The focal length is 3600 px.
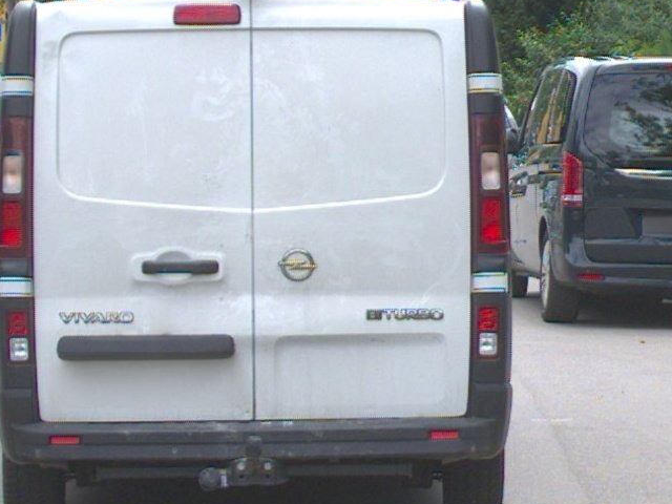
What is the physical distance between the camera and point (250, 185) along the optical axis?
12198mm

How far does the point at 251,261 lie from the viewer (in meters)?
12.2

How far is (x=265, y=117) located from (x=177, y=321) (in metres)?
0.75

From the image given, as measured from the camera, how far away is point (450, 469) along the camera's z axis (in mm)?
12111

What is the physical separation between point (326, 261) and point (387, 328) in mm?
309

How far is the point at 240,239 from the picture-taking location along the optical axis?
12046 millimetres

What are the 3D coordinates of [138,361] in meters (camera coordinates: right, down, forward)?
(-0.66, 0.36, 12.13)

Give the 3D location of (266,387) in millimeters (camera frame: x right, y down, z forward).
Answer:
(-236, 455, 12192)

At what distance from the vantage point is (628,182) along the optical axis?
2395 cm

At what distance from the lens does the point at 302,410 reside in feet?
40.1

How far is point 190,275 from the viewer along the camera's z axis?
478 inches

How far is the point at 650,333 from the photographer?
2371 centimetres

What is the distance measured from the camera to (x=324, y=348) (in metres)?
12.2

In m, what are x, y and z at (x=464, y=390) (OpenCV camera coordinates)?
(0.44, 0.47, 12.23)
